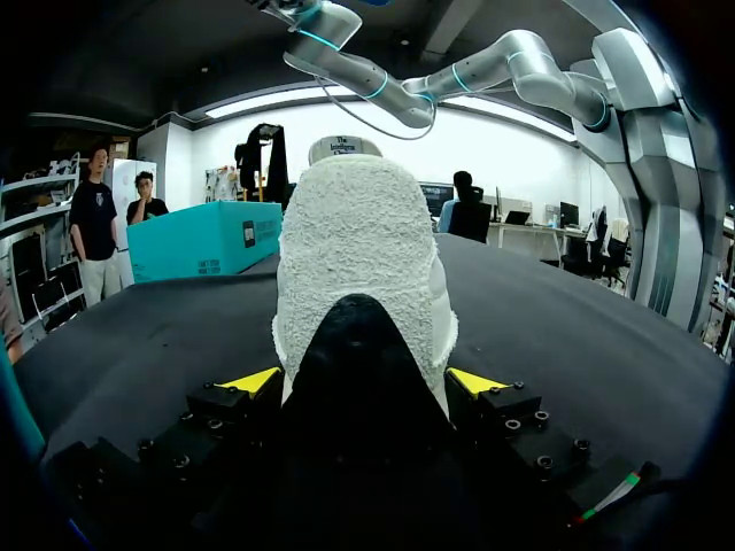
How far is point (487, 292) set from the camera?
28.7 cm

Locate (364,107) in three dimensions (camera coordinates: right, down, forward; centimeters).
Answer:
(-1.6, -241.7, 273.9)

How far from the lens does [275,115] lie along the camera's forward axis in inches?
106.20

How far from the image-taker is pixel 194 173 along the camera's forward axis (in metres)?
2.82

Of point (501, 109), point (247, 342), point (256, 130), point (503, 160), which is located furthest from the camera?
point (503, 160)

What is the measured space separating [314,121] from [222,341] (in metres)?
3.48

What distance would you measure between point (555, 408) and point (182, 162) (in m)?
4.22

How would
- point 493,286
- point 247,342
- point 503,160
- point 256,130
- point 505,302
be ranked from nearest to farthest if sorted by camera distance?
point 247,342 < point 505,302 < point 493,286 < point 256,130 < point 503,160

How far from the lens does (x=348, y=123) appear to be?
109.91 inches

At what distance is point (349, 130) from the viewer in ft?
9.24

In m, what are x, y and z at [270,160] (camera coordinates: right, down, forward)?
(-0.960, -1.222, 2.090)

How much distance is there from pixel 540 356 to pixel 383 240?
0.17m

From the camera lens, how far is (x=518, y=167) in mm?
2952

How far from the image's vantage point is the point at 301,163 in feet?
9.55

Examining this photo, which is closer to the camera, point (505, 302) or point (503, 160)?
point (505, 302)

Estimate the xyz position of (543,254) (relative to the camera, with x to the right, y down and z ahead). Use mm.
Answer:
(2977, -455, 3249)

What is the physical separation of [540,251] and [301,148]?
13.099 ft

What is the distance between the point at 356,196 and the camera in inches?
2.50

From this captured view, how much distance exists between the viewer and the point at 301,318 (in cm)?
7.1

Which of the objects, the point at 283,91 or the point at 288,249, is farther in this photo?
the point at 283,91

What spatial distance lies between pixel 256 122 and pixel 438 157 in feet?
8.75

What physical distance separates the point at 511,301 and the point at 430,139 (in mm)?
3366
